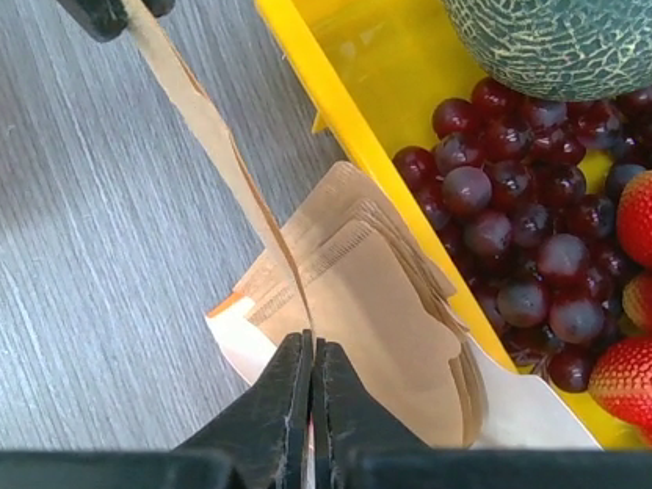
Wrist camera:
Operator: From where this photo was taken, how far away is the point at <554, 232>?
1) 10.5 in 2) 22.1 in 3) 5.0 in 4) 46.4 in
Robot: 1)
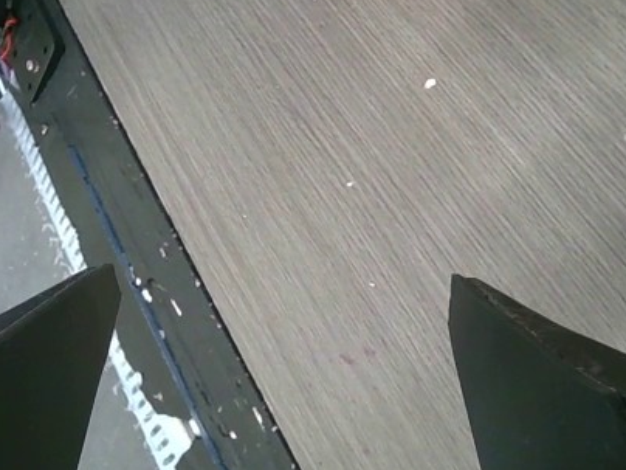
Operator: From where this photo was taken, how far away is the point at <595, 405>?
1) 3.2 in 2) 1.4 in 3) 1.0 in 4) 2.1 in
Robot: 1)
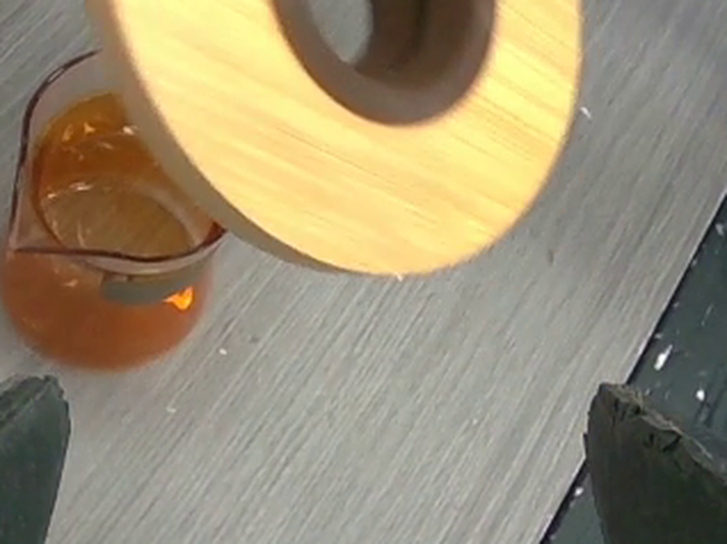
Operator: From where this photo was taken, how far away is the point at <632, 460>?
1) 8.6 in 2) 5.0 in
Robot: 2)
